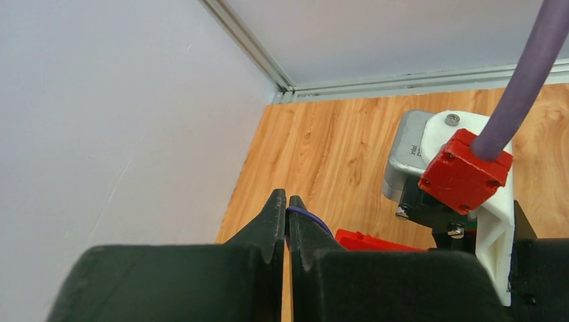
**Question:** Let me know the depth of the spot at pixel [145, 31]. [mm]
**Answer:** 470

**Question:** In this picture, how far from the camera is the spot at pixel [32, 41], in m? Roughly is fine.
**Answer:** 0.36

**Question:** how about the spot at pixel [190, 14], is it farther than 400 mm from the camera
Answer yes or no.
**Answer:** Yes.

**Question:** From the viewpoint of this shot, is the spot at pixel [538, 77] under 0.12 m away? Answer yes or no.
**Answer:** Yes.

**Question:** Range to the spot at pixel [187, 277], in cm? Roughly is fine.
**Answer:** 3

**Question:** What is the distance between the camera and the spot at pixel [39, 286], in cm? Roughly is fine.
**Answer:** 38

